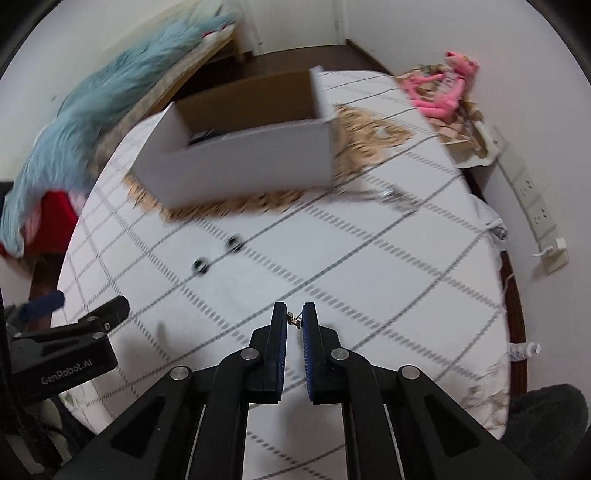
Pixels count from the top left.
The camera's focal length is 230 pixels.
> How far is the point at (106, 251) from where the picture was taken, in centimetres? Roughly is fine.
21 centimetres from the camera.
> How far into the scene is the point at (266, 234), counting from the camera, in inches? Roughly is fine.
It's roughly 7 inches from the lens.
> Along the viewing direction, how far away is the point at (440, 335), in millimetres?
128 millimetres.
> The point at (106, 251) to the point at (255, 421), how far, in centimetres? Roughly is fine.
It comes to 26 centimetres.
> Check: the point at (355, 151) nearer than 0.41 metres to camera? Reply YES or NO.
YES
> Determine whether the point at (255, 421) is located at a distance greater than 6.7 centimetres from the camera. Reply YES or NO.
YES
